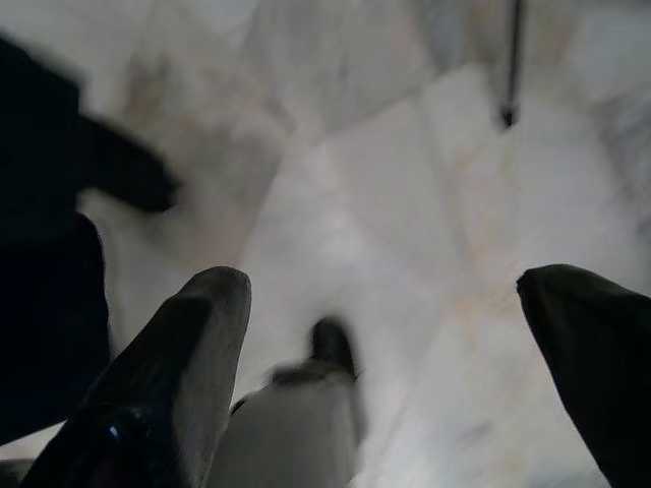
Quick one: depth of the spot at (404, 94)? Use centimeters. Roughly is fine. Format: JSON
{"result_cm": 64}
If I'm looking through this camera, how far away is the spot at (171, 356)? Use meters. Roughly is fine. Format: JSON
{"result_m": 0.06}
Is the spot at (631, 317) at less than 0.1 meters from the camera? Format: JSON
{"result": true}
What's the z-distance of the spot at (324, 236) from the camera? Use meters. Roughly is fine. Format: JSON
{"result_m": 0.65}
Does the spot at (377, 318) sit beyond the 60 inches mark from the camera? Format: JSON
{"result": false}
